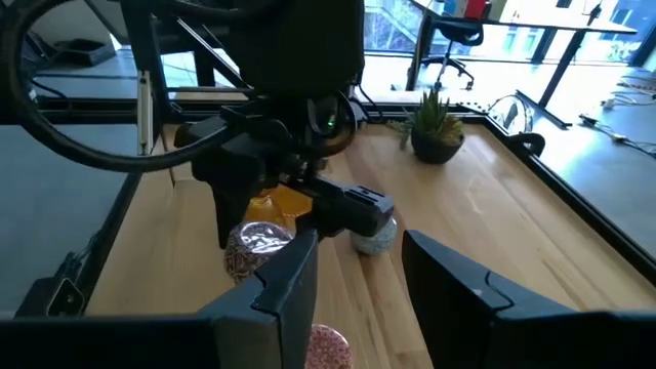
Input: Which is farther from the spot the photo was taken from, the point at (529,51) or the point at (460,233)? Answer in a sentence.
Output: Comparing the point at (460,233) and the point at (529,51), the more distant object is the point at (529,51).
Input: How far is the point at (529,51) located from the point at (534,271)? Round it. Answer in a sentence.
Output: The Euclidean distance from the point at (529,51) to the point at (534,271) measures 4.7 m.
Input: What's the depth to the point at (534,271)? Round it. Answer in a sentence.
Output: The range from the camera to the point at (534,271) is 0.5 m.
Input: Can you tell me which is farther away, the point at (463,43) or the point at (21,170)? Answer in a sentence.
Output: Between the point at (463,43) and the point at (21,170), the object deeper in the scene is the point at (463,43).
